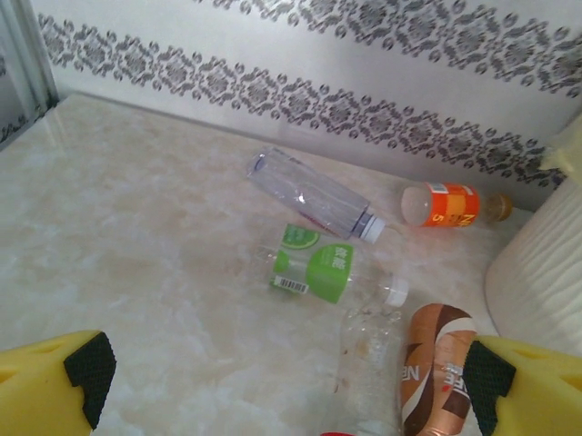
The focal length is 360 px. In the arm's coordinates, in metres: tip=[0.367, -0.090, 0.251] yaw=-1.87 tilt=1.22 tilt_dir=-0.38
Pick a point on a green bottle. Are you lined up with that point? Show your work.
Green bottle: pixel (318, 268)
Spot straight below the gripper: below the picture
Error right in the picture ≈ 0.070 m
Error up in the picture ≈ 0.165 m
Picture right, in the arm's axes = (cos(yaw), sin(yaw)) = (cos(-1.87), sin(-1.87)) = (-0.295, -0.956)
Picture up, in the arm's axes = (-sin(yaw), cos(yaw)) = (0.956, -0.295)
Move = error right * picture right + error up * picture up = 0.070 * (-0.295, -0.956) + 0.165 * (0.956, -0.295) = (0.137, -0.116) m
New position = tip + move = (0.367, -0.090) + (0.137, -0.116) = (0.504, -0.206) m
Length of the move = sqrt(0.137^2 + (-0.116)^2) = 0.180 m
Lined up (within 0.02 m)? 0.180 >= 0.02, so no
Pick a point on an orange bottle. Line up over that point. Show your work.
Orange bottle: pixel (446, 204)
Spot straight below the gripper: below the picture
Error right in the picture ≈ 0.235 m
Error up in the picture ≈ 0.279 m
Picture right, in the arm's axes = (cos(yaw), sin(yaw)) = (cos(-1.87), sin(-1.87)) = (-0.295, -0.956)
Picture up, in the arm's axes = (-sin(yaw), cos(yaw)) = (0.956, -0.295)
Move = error right * picture right + error up * picture up = 0.235 * (-0.295, -0.956) + 0.279 * (0.956, -0.295) = (0.197, -0.307) m
New position = tip + move = (0.367, -0.090) + (0.197, -0.307) = (0.564, -0.397) m
Length of the move = sqrt(0.197^2 + (-0.307)^2) = 0.365 m
Already lined up (within 0.02 m)? 0.365 >= 0.02, so no
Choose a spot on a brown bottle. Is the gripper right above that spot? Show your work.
Brown bottle: pixel (436, 368)
Spot straight below the gripper: below the picture
Error right in the picture ≈ 0.167 m
Error up in the picture ≈ 0.077 m
Picture right, in the arm's axes = (cos(yaw), sin(yaw)) = (cos(-1.87), sin(-1.87)) = (-0.295, -0.956)
Picture up, in the arm's axes = (-sin(yaw), cos(yaw)) = (0.956, -0.295)
Move = error right * picture right + error up * picture up = 0.167 * (-0.295, -0.956) + 0.077 * (0.956, -0.295) = (0.024, -0.182) m
New position = tip + move = (0.367, -0.090) + (0.024, -0.182) = (0.391, -0.272) m
Length of the move = sqrt(0.024^2 + (-0.182)^2) = 0.184 m
Lined up (within 0.02 m)? 0.184 >= 0.02, so no
